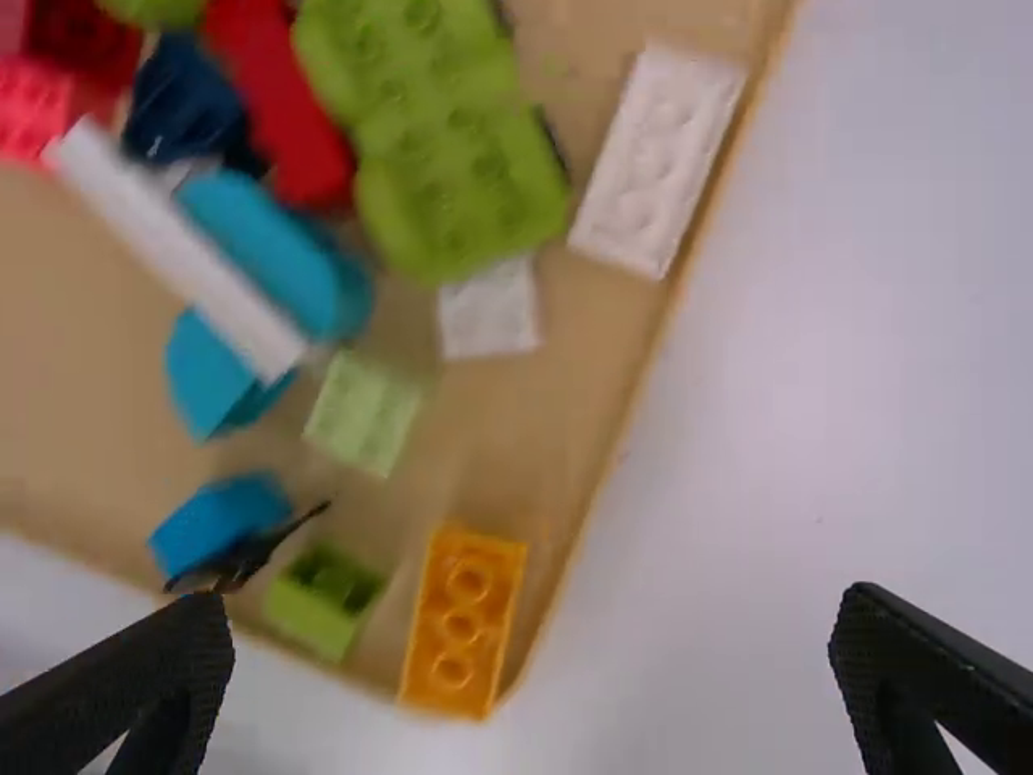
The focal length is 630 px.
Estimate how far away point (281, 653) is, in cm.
23.1
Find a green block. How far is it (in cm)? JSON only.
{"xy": [317, 601], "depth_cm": 20.8}
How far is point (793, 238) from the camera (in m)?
0.202
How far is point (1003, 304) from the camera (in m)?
0.196
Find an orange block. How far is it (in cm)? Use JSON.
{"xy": [472, 572], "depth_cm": 21.0}
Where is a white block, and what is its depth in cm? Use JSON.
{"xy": [680, 97], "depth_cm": 18.8}
